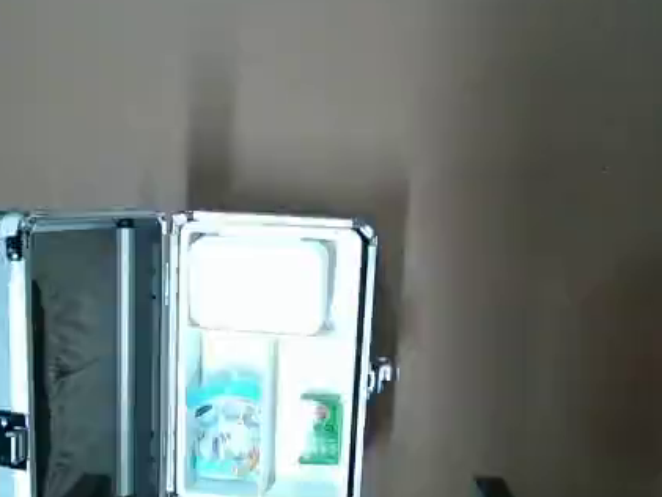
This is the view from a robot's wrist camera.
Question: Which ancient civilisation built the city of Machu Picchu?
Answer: The Inca

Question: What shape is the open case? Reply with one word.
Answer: Rectangular

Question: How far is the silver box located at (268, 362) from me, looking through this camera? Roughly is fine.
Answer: ~51 cm

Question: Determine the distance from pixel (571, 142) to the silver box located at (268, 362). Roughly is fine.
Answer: ~35 cm

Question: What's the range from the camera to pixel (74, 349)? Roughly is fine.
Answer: ~41 cm

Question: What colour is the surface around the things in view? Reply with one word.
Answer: Brown

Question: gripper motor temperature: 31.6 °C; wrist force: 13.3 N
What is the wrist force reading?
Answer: 13.3 N

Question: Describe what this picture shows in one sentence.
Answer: An open metal-edged case with a white interior holds a white container, a clear and blue packaged item and a small green item, seen from above on a plain brown surface.

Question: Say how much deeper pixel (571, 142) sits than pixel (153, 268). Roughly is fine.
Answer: ~10 cm

